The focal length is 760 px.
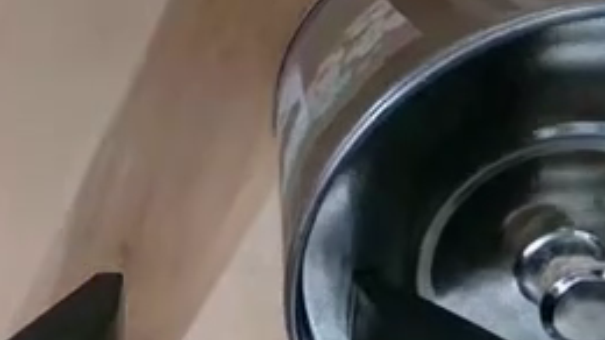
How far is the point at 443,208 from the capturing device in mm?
105

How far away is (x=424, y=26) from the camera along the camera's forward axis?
0.353ft

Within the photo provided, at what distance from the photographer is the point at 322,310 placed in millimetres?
108

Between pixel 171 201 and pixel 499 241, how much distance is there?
0.297 feet

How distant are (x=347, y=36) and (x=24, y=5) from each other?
76mm

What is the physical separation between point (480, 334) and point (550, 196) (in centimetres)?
2.8

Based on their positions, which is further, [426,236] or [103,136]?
[103,136]

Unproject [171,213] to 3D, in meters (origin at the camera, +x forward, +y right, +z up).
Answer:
(0.178, -0.032, -0.010)

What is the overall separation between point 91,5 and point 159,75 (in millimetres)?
21

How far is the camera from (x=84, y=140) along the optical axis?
171mm

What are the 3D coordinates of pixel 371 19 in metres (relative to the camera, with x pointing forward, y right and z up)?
(0.126, 0.010, 0.024)

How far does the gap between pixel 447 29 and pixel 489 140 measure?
1.5 centimetres

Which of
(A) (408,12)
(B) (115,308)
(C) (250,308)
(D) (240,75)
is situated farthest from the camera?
(C) (250,308)

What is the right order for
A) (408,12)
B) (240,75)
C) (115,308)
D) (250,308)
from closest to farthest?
(115,308), (408,12), (240,75), (250,308)

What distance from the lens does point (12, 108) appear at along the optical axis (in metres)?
0.168

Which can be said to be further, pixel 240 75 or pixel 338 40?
pixel 240 75

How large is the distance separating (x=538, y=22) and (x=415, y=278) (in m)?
0.037

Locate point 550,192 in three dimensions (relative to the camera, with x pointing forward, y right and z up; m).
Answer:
(0.106, 0.032, -0.003)

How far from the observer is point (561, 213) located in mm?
107

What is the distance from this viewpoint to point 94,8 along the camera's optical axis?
16.0 cm

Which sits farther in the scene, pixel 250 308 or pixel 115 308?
pixel 250 308

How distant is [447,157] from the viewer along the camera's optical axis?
0.341 feet

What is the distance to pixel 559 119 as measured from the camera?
104 mm
